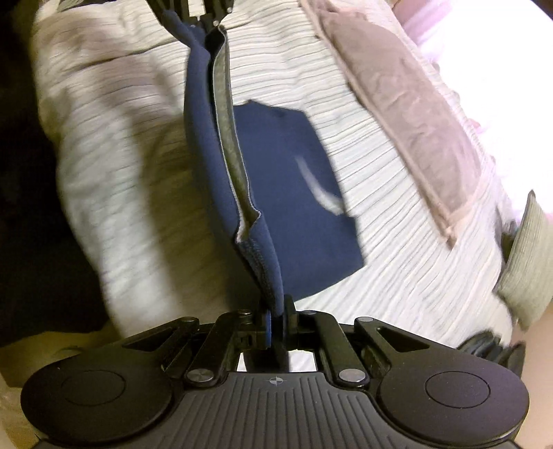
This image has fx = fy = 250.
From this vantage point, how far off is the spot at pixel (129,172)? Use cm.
31.3 cm
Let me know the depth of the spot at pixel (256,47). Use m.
0.426 m
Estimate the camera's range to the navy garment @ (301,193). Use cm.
42.1 cm
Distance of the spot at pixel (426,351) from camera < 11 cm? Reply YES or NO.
YES
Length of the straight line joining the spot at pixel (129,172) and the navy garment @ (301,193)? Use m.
0.272 m
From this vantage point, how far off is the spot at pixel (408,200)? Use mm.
566 mm
